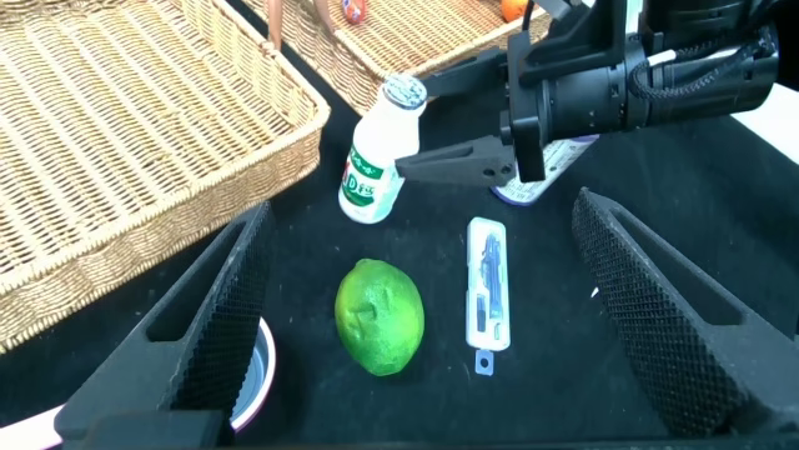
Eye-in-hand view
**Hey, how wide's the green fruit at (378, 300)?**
around 7.0 centimetres

